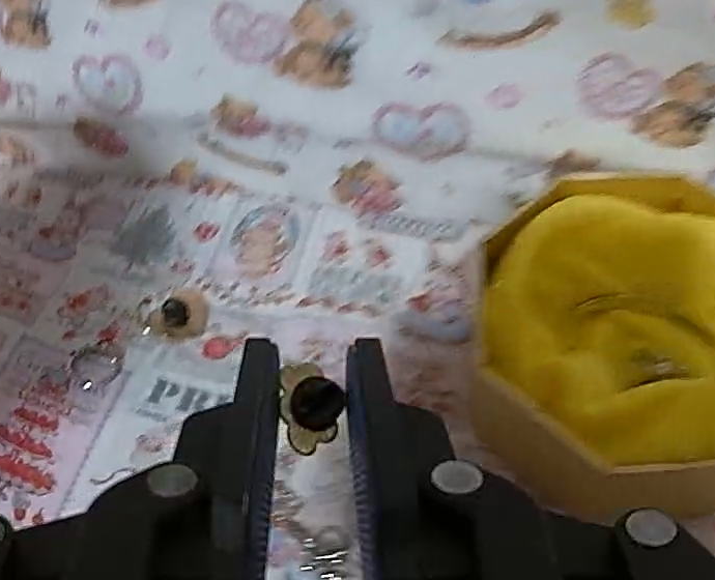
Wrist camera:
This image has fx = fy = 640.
Between pixel column 5, row 116 and pixel column 112, row 446, the greater distance from the camera belongs to pixel column 5, row 116.
Subtracting the depth of pixel column 309, row 421 from that of pixel column 319, row 485 gives 0.072 m.
In camera coordinates, pixel column 223, row 215 has a depth of 0.273 m.
In this image, the depth of pixel column 168, row 97 is roughly 0.240 m.
The scene depth at pixel column 549, row 134 is 0.218 m.
